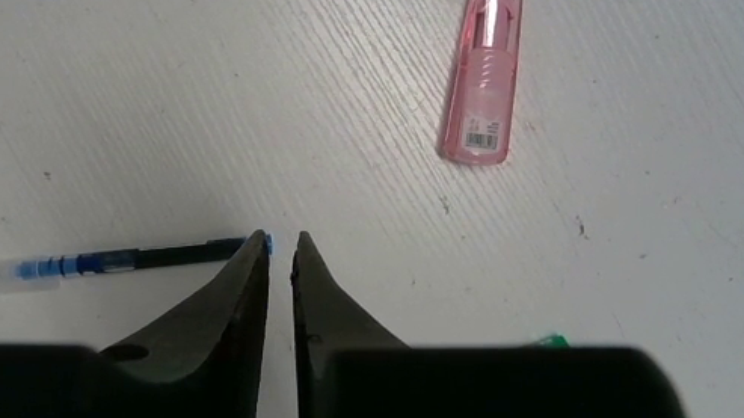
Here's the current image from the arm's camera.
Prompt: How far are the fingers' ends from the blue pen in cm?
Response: around 13.6 centimetres

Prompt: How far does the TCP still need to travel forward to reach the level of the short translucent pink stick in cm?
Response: around 11.3 centimetres

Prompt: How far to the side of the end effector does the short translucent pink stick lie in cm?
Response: 8.0 centimetres right

